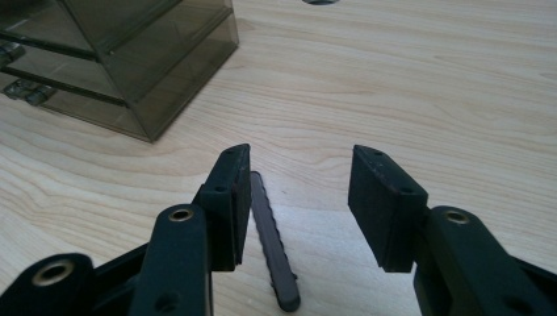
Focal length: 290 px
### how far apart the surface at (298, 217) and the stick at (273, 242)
0.021 meters

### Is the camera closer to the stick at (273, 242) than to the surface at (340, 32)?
yes

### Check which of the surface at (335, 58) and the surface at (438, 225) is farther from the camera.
the surface at (335, 58)

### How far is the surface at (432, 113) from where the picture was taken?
0.202 meters

